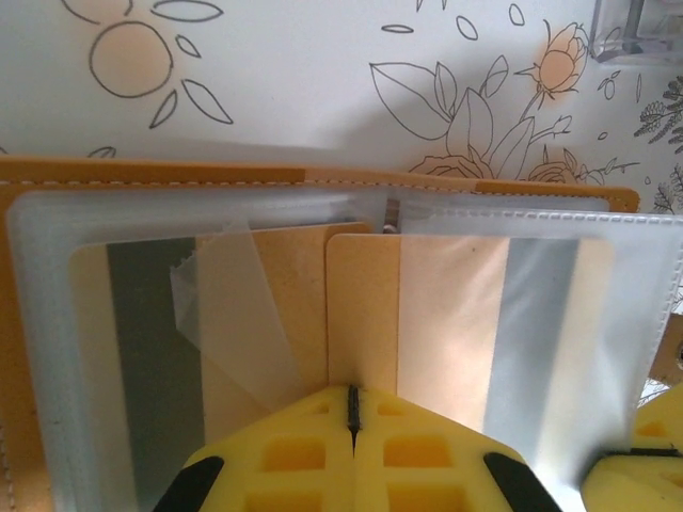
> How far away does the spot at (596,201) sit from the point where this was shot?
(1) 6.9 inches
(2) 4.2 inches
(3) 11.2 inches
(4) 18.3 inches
(2) 4.2 inches
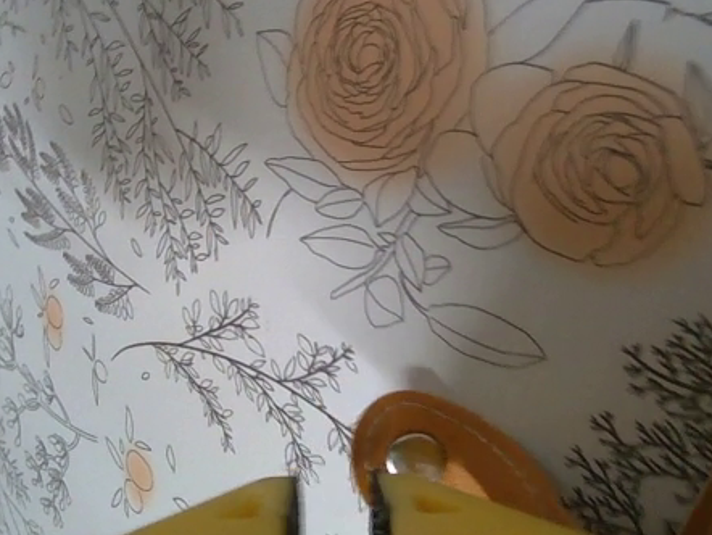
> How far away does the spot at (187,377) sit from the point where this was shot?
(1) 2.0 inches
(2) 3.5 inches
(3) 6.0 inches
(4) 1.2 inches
(3) 6.0 inches
